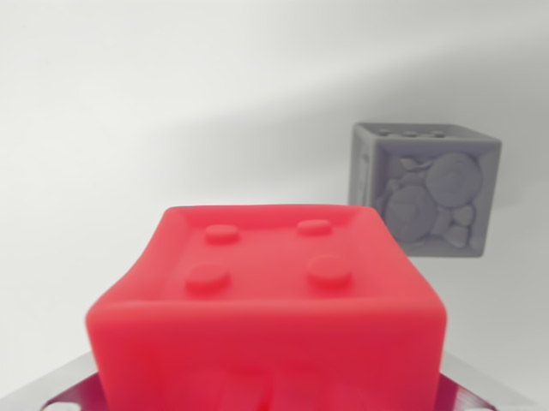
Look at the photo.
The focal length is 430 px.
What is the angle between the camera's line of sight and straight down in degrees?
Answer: Roughly 17 degrees.
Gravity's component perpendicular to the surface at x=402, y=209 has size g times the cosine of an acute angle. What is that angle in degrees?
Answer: Roughly 4 degrees.
